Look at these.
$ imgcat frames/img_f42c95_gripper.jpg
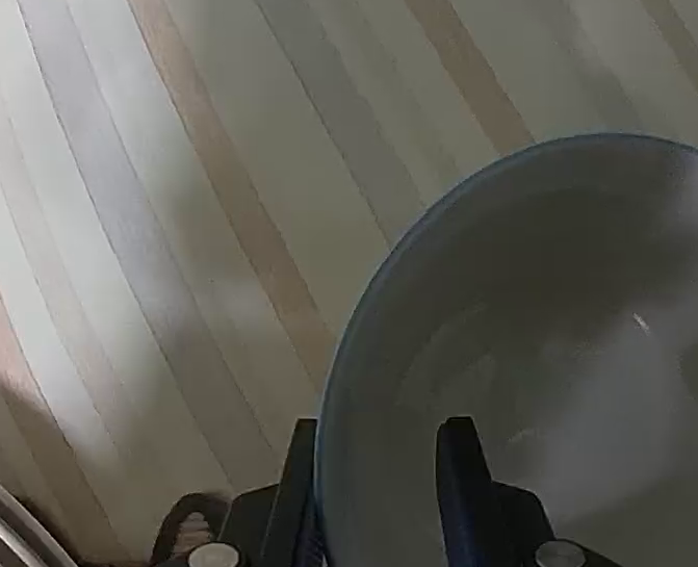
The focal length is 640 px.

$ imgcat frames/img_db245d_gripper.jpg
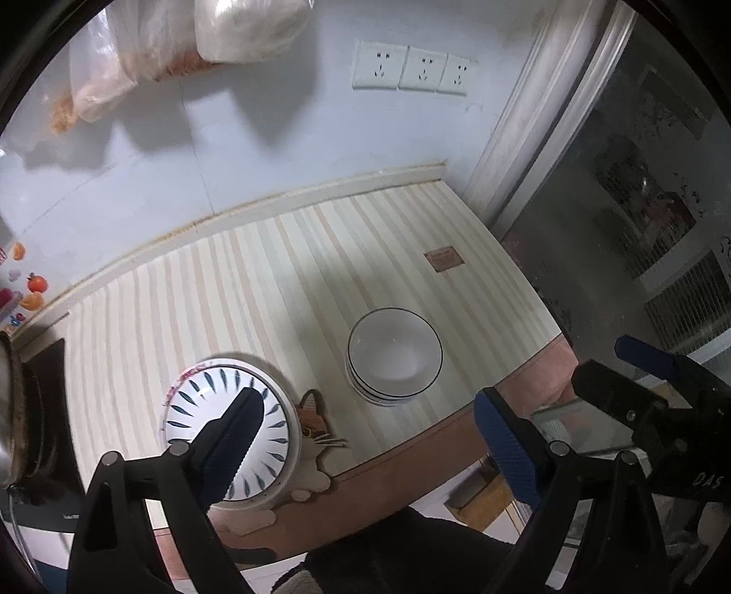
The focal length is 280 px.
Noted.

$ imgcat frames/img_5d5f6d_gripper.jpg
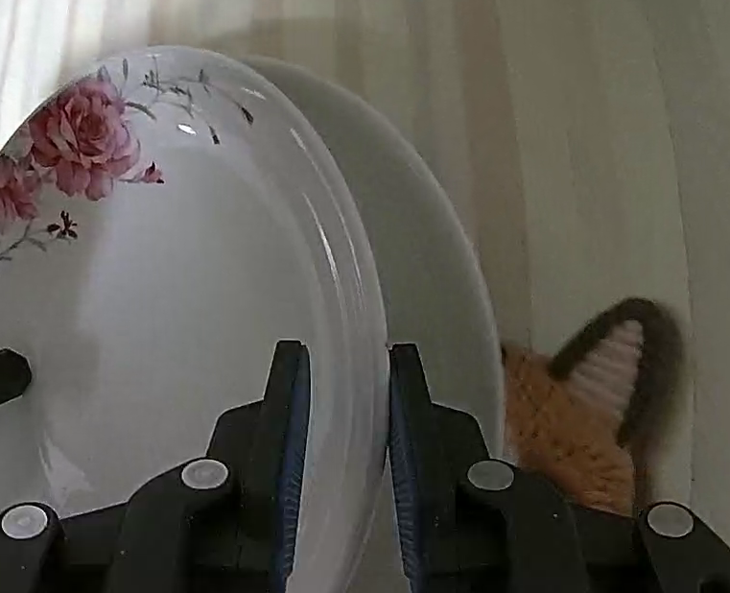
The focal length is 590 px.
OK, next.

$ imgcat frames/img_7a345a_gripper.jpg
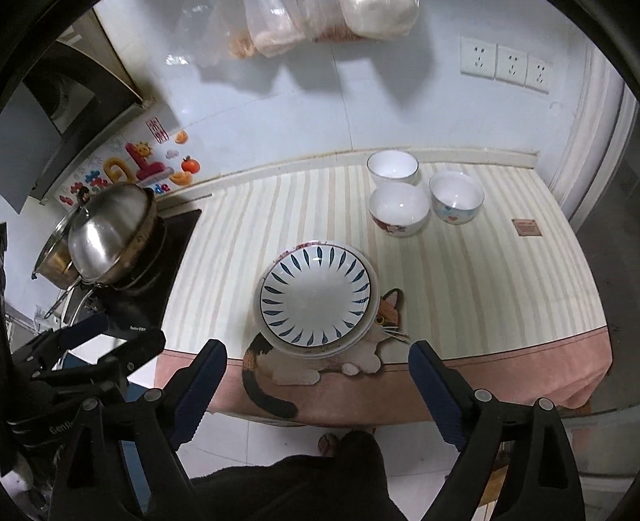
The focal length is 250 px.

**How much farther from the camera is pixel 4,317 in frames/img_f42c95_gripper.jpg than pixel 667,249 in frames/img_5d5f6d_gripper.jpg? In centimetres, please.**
5.3 centimetres

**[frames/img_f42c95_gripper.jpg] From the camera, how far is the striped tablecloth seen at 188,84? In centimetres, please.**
19.5 centimetres

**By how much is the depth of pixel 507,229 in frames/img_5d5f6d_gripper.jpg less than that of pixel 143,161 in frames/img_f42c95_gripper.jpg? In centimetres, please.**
3.6 centimetres

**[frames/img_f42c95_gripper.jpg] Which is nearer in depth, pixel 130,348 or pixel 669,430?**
Pixel 669,430

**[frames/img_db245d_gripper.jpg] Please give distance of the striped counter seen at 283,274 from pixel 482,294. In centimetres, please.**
36.6 centimetres

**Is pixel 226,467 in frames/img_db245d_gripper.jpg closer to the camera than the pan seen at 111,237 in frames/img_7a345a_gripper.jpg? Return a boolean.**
True

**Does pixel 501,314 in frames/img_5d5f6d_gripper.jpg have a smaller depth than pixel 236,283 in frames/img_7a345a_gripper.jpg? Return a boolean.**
True

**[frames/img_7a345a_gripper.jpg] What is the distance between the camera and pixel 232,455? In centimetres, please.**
89.9 centimetres

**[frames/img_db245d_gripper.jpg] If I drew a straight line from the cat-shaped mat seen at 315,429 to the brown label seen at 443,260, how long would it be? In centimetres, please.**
38.0 centimetres

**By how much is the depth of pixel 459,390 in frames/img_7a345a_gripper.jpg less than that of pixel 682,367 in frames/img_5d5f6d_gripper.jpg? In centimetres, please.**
6.5 centimetres

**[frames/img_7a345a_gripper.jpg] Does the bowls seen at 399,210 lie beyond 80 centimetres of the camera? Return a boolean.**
False

